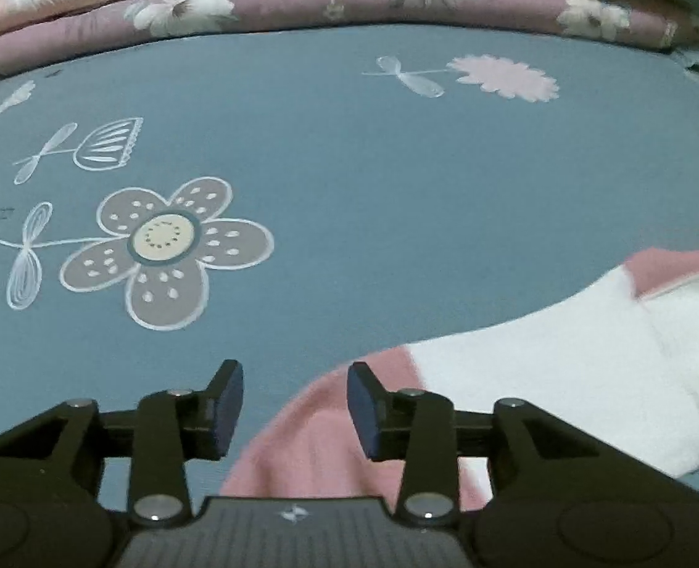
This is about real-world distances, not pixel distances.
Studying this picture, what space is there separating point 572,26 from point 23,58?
107.6 cm

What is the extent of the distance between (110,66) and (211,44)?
175mm

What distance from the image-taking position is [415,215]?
0.36 metres

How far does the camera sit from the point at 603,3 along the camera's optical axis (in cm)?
65.2

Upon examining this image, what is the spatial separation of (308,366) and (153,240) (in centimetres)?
17.2

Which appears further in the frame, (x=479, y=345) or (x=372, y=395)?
(x=479, y=345)

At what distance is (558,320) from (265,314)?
0.635 ft

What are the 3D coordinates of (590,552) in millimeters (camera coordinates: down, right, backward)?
(37, 34, -50)

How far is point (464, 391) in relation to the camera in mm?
247

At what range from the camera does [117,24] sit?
666 mm

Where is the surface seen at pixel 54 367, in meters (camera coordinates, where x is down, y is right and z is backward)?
(0.060, -0.199, -0.265)

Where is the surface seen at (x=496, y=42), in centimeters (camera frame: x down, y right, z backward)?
(-37.7, 24.4, -63.6)

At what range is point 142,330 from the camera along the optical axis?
11.35 inches

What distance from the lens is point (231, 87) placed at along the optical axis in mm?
526

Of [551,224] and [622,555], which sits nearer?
[622,555]

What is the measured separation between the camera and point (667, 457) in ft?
0.69

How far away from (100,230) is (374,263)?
23.5 cm

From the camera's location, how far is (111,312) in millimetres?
298

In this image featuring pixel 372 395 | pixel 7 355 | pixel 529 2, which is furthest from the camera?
pixel 529 2

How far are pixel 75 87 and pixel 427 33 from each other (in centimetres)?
57.1

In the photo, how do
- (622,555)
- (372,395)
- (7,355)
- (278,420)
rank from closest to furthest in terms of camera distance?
(622,555)
(372,395)
(278,420)
(7,355)

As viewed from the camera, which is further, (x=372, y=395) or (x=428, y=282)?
(x=428, y=282)

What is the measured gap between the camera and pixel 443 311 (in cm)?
29.8
